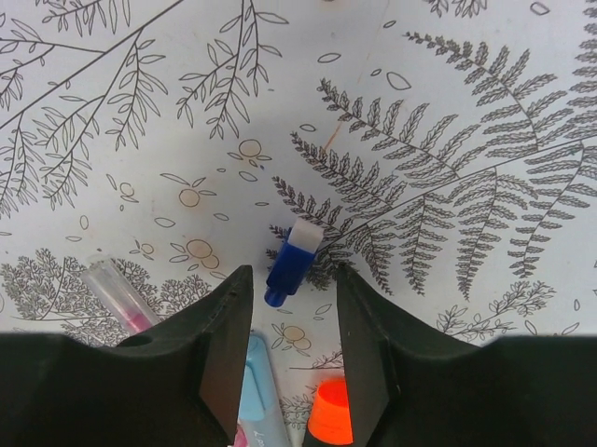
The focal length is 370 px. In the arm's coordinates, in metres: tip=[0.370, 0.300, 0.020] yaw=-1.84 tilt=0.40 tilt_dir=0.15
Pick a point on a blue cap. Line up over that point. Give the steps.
Blue cap: pixel (294, 252)
Going straight down, the gripper lands at: (295, 274)
Error right in the picture ≈ 0.000 m
Error up in the picture ≈ 0.012 m
Picture right, in the arm's axes = (cos(yaw), sin(yaw)) = (cos(-1.84), sin(-1.84)) = (-0.266, -0.964)
Picture up, in the arm's axes = (-sin(yaw), cos(yaw)) = (0.964, -0.266)
Move = error right * picture right + error up * picture up = 0.000 * (-0.266, -0.964) + 0.012 * (0.964, -0.266) = (0.012, -0.003) m
New position = tip + move = (0.370, 0.300) + (0.012, -0.003) = (0.382, 0.297) m
Distance to move = sqrt(0.012^2 + (-0.003)^2) = 0.012 m
Lined up before moving (within 0.02 m)? 0.012 < 0.02, so yes
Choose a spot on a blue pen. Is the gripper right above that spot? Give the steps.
Blue pen: pixel (264, 396)
Going straight down, the gripper lands at: (295, 274)
Error right in the picture ≈ -0.014 m
Error up in the picture ≈ -0.069 m
Picture right, in the arm's axes = (cos(yaw), sin(yaw)) = (cos(-1.84), sin(-1.84)) = (-0.266, -0.964)
Picture up, in the arm's axes = (-sin(yaw), cos(yaw)) = (0.964, -0.266)
Move = error right * picture right + error up * picture up = -0.014 * (-0.266, -0.964) + (-0.069) * (0.964, -0.266) = (-0.063, 0.032) m
New position = tip + move = (0.370, 0.300) + (-0.063, 0.032) = (0.307, 0.332) m
Distance to move = sqrt((-0.063)^2 + 0.032^2) = 0.071 m
Lined up (within 0.02 m)? 0.071 >= 0.02, so no
